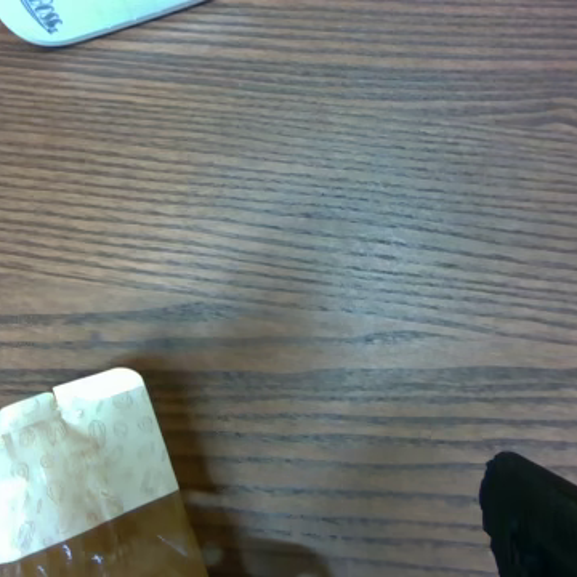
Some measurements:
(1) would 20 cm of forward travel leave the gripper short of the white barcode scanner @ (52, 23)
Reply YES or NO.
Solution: NO
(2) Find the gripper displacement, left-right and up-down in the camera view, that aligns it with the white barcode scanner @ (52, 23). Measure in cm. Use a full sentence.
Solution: For the TCP to aim directly at the white barcode scanner @ (52, 23), the required in-plane correction is 6.8 cm left and 8.0 cm up.
